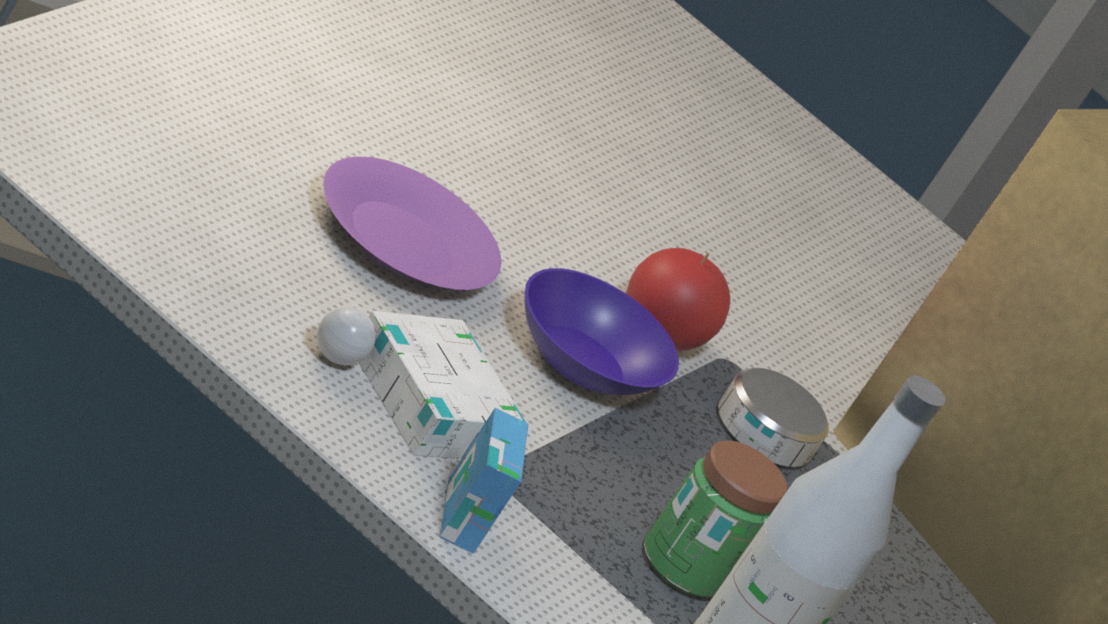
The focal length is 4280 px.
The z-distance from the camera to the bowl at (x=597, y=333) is 3.34m.
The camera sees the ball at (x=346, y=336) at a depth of 3.11m.
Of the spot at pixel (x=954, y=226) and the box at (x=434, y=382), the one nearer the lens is the box at (x=434, y=382).
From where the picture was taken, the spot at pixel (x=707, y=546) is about 3.10m away.
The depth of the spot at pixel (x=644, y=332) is 3.34m.
